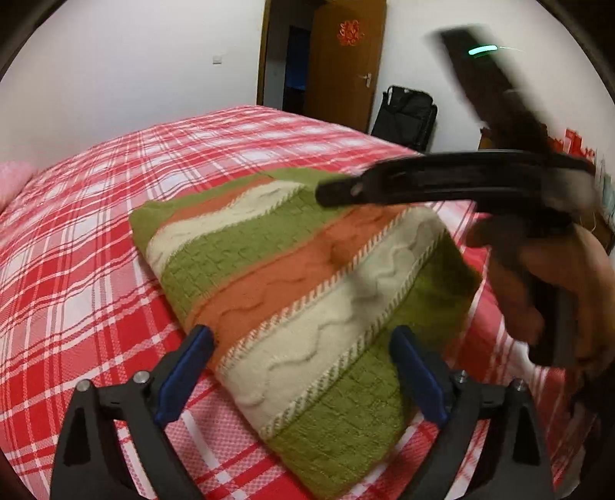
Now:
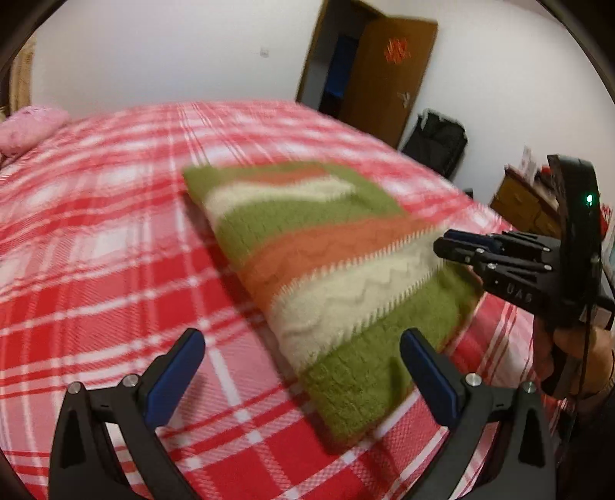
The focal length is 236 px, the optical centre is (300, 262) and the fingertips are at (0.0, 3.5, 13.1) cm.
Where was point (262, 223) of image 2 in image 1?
[208, 266]
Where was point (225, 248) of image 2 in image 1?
[173, 304]
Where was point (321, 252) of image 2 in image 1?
[262, 299]
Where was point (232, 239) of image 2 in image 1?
[177, 293]
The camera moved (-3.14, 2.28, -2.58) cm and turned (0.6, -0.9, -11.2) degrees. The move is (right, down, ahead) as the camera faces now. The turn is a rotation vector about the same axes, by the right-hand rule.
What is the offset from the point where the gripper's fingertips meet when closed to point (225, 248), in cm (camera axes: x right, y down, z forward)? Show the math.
Same point in image 1: (173, 304)
Lens distortion: too large to triangulate
Estimated depth ≈ 18.5 cm
Right of the camera ≈ -6.1 cm
Down from the camera ≈ -1.1 cm
From the fingertips = (right, down, depth) - fingertips = (-6.1, -1.1, 18.5) - (0.0, 3.5, 13.1) = (-6.1, -4.6, 5.4) cm
Between the fingers? no
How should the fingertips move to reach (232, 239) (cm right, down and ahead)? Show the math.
Same point in image 1: (177, 293)
Lens distortion: too large to triangulate
Estimated depth ≈ 17.9 cm
Right of the camera ≈ -5.3 cm
Down from the camera ≈ -1.8 cm
From the fingertips = (right, down, depth) - fingertips = (-5.3, -1.8, 17.9) - (0.0, 3.5, 13.1) = (-5.3, -5.3, 4.8) cm
Between the fingers? no
